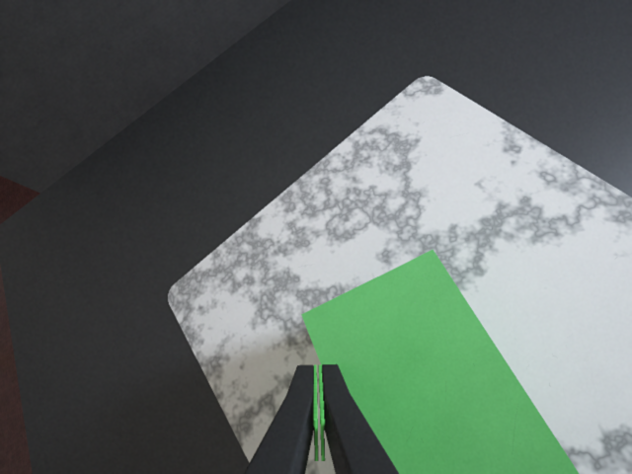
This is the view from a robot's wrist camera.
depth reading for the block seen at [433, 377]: 10.8 cm
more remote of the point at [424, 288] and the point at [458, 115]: The point at [458, 115]
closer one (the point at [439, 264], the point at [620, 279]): The point at [439, 264]
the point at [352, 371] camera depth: 11.5 cm
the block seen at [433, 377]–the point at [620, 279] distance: 16.0 cm
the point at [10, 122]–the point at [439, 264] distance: 54.7 cm
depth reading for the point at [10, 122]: 39.6 cm
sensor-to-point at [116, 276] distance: 28.3 cm
